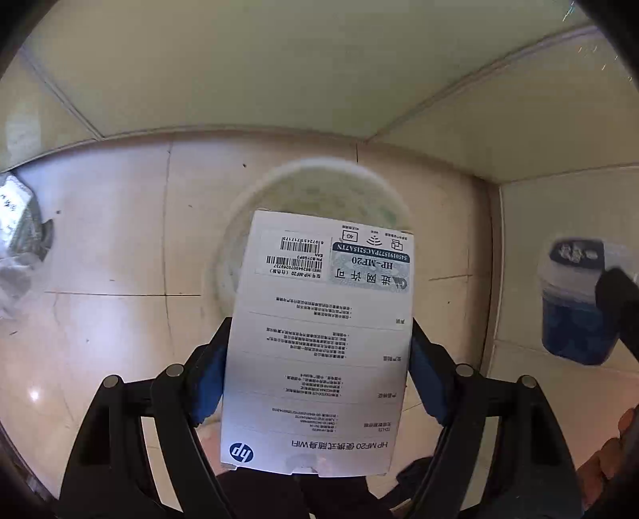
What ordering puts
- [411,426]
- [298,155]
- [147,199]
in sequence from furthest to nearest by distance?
1. [411,426]
2. [298,155]
3. [147,199]

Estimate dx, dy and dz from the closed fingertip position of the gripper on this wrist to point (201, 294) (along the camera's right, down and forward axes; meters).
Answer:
(-0.140, 0.009, 0.134)

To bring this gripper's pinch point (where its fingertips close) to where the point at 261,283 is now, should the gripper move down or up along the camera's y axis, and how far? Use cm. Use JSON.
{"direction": "up", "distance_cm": 2.5}

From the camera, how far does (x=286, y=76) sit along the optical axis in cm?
15.4

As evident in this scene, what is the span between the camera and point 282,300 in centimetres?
9.0

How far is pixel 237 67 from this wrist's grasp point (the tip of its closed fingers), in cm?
18.7

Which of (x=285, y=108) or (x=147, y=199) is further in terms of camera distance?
(x=147, y=199)

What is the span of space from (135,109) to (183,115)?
5.4cm

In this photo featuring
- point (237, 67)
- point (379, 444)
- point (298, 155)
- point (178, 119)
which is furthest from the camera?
point (298, 155)

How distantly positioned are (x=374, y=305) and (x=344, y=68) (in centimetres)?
16.9

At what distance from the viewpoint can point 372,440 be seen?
7.4 centimetres

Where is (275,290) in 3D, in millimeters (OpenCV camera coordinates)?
(-17, 12, 91)

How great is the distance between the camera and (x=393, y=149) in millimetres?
309

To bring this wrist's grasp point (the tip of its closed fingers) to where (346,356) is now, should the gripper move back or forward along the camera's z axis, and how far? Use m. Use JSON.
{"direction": "back", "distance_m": 0.046}

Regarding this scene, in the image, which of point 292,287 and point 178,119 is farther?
point 178,119

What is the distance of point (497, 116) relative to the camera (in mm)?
169

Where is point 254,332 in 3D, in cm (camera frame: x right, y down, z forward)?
(-2.4, 2.8, 8.5)

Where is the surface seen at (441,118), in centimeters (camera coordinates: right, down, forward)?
(12.4, -14.3, 20.1)

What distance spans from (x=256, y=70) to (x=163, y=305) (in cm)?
26.6

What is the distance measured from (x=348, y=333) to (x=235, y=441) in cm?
6.2

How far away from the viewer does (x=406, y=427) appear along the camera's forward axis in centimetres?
37.0

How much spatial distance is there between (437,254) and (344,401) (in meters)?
0.35

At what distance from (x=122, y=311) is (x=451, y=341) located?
54.1 cm

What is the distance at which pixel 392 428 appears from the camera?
0.08 metres

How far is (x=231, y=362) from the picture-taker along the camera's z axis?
8.1 cm

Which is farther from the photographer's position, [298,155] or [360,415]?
[298,155]

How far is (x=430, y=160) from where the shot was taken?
1.095 ft
